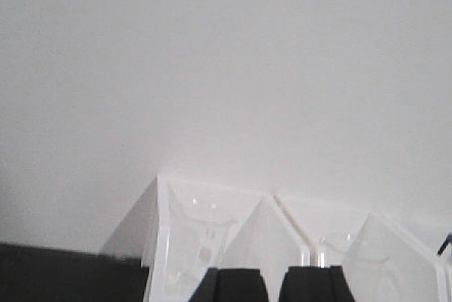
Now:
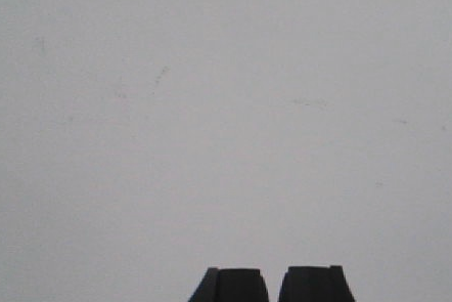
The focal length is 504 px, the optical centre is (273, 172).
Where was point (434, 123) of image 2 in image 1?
out of view
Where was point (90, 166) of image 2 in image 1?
out of view
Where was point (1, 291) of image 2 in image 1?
[20, 17]
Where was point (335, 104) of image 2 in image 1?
out of view
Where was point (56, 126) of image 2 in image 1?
out of view
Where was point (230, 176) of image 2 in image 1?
out of view
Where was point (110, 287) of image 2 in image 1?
[150, 26]
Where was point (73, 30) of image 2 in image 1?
out of view
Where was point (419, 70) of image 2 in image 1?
out of view
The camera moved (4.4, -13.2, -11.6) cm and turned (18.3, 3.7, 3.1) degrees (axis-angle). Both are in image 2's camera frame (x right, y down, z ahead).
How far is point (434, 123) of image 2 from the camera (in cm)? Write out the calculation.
Match in image 1: out of view, so can't triangulate
Depth ≈ 90.7 cm
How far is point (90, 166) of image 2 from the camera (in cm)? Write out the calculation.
Match in image 1: out of view, so can't triangulate
Depth ≈ 72.8 cm
